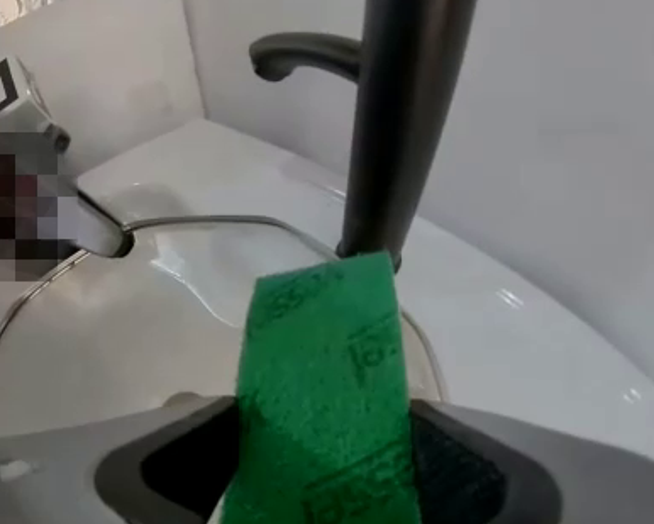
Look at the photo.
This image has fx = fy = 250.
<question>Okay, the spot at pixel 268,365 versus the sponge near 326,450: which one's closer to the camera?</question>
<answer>The sponge near 326,450.</answer>
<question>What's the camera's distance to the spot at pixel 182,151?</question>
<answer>28.3 centimetres.</answer>
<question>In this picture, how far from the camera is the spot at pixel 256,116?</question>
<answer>28.5 centimetres.</answer>
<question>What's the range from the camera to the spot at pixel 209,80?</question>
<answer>30.6 centimetres.</answer>
